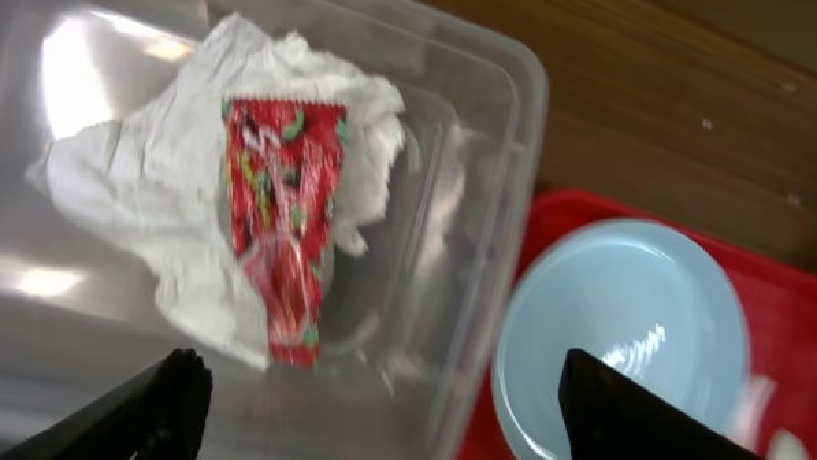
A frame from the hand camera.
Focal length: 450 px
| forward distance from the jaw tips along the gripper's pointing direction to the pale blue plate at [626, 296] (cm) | 17.0 |
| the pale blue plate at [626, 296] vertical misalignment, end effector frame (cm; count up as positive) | -10.6 |
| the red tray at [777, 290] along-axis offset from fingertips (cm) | 19.2 |
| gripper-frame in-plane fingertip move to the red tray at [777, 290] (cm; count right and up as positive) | (28.6, -11.8) |
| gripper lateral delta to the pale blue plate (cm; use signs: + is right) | 16.1 |
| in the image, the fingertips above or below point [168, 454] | above |
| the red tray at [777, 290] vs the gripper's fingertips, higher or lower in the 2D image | higher |
